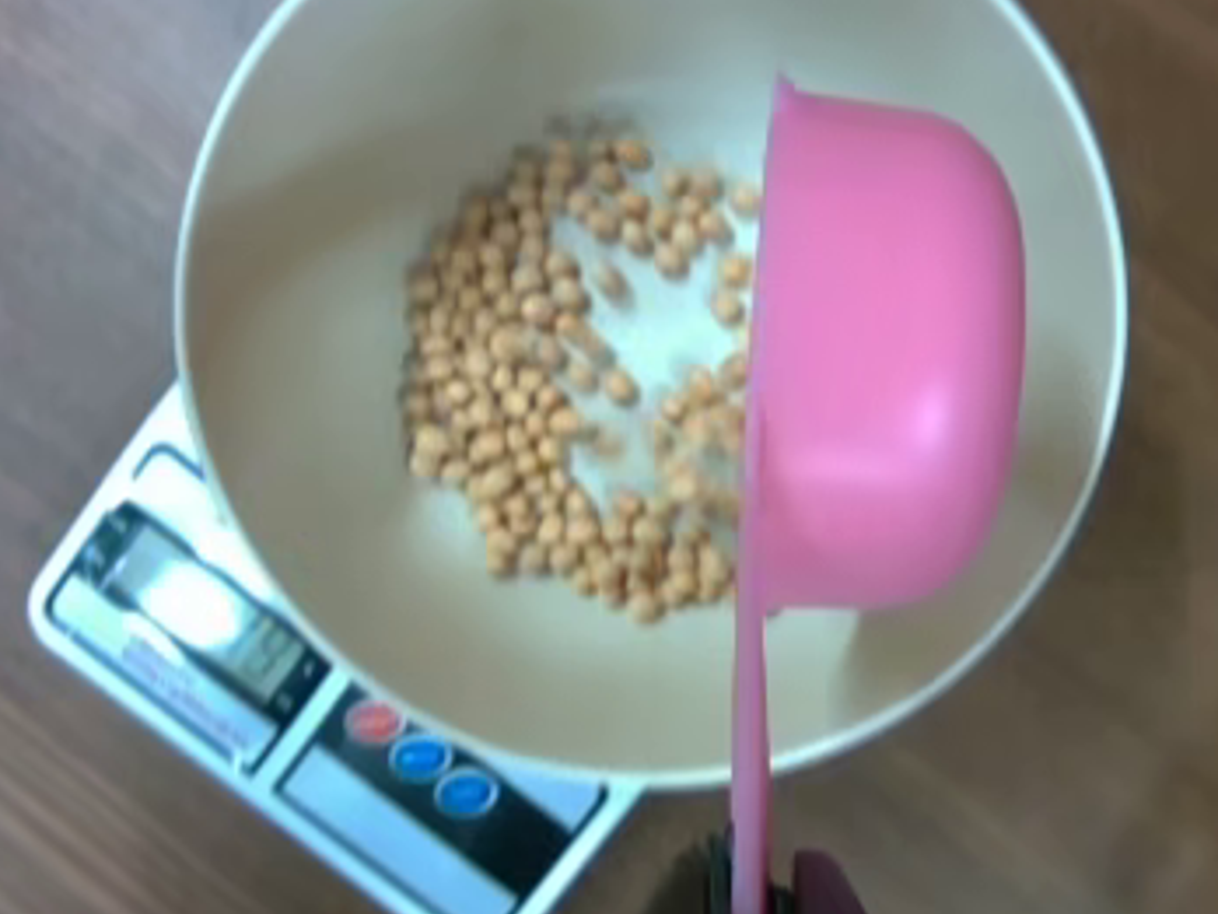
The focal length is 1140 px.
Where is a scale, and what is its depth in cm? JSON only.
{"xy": [460, 835], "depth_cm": 28.1}
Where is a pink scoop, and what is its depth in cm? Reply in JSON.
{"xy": [887, 302], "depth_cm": 13.0}
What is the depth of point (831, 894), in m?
0.08
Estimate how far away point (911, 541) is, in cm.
13.3
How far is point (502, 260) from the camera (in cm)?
25.5
